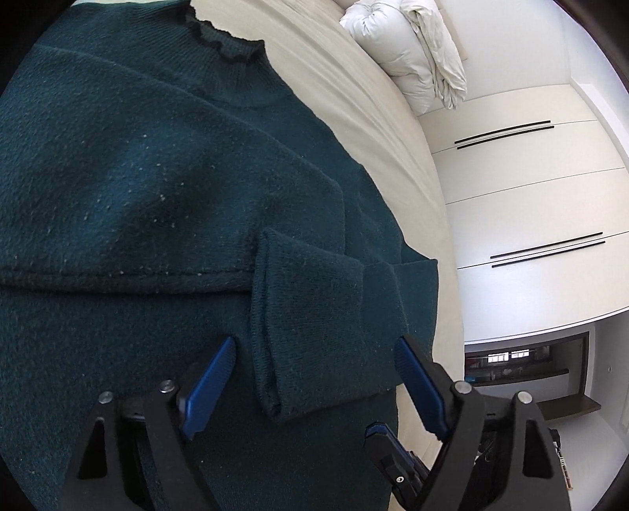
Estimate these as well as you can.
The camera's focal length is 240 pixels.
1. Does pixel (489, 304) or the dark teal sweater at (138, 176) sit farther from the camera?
Pixel (489, 304).
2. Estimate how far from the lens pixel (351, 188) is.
About 248 mm.
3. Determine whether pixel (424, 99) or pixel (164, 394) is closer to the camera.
Pixel (164, 394).
